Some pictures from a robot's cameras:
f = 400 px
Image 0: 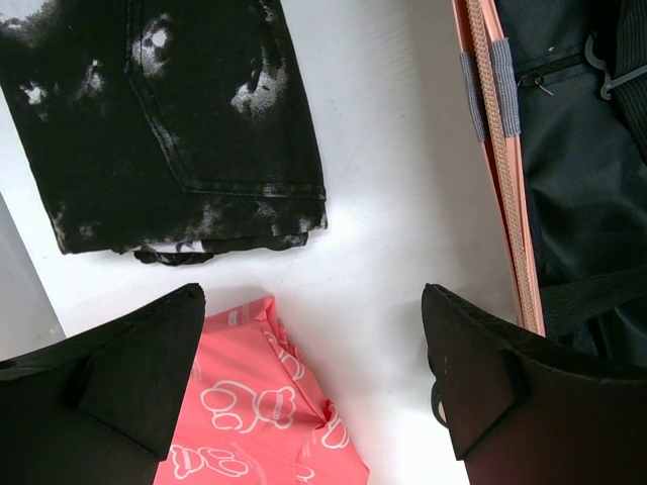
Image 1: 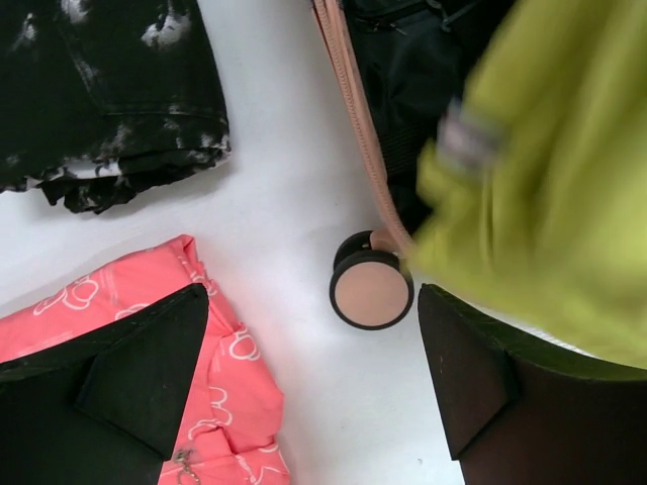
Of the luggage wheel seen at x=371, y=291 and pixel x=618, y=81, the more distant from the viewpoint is the luggage wheel seen at x=371, y=291.
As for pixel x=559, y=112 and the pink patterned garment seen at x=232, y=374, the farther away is the pink patterned garment seen at x=232, y=374.
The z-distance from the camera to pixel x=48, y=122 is 27.3 centimetres.
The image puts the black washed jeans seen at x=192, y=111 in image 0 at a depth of 21.8 centimetres.
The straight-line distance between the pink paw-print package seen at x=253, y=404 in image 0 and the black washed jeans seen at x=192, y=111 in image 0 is 18.9 centimetres.
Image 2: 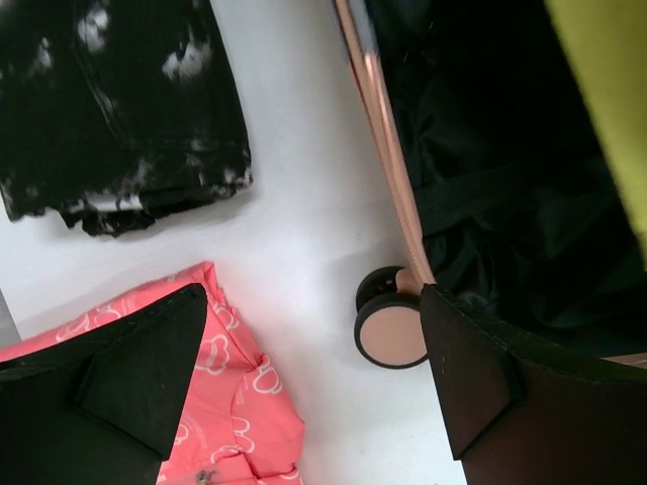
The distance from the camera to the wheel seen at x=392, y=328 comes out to 24.9 centimetres.
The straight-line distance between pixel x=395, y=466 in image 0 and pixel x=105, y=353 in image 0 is 29.1 centimetres.
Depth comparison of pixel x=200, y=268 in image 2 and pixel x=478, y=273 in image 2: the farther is pixel x=200, y=268 in image 2.
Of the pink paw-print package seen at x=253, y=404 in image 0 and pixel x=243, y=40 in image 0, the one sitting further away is the pink paw-print package seen at x=253, y=404 in image 0.
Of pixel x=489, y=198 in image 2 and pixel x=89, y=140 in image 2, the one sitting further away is pixel x=89, y=140 in image 2.
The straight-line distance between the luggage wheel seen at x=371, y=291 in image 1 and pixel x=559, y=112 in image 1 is 14.1 centimetres.
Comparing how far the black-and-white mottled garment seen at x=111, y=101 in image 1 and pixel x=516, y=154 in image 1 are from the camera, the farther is the black-and-white mottled garment seen at x=111, y=101 in image 1.
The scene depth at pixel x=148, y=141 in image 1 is 26.0 centimetres.
